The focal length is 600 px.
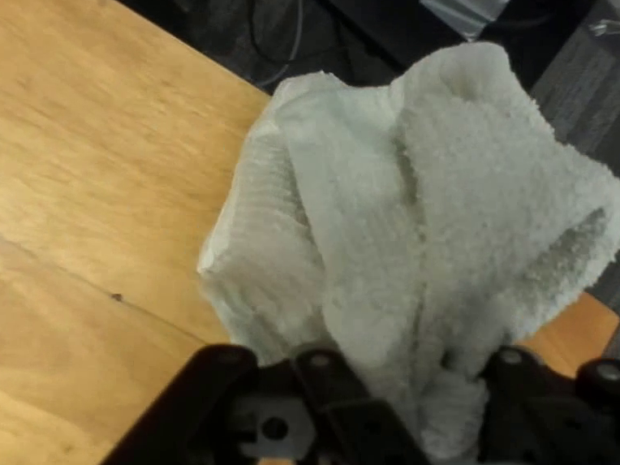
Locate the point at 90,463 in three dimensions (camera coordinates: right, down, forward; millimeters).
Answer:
(-128, 135, 342)

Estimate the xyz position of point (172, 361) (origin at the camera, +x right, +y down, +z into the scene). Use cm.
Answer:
(-8.1, 7.6, 34.8)

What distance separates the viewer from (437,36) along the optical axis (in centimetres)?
34.6

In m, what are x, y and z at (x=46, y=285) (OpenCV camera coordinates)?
(-0.148, 0.030, 0.332)

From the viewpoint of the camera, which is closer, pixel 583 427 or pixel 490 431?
pixel 583 427

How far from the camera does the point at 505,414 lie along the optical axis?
116mm

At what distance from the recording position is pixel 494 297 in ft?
0.425

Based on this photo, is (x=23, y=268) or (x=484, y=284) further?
(x=23, y=268)

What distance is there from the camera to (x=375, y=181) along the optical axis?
0.462 feet

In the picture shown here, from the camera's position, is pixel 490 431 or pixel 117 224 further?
pixel 117 224

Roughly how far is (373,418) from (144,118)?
278mm

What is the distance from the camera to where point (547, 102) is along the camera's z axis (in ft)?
4.657

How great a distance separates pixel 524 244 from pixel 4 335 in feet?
0.987

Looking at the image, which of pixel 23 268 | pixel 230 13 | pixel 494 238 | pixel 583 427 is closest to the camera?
pixel 583 427

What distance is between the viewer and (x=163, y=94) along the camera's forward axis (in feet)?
1.110

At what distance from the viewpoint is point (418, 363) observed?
0.419ft

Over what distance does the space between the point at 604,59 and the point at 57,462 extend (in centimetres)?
149.0

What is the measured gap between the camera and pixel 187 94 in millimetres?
341

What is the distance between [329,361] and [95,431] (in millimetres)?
266

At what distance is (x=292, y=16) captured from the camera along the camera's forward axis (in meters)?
1.224

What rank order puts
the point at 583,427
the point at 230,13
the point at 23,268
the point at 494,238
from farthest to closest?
the point at 230,13 > the point at 23,268 > the point at 494,238 > the point at 583,427

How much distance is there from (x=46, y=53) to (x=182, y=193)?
4.07 inches

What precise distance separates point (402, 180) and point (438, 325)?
35 mm
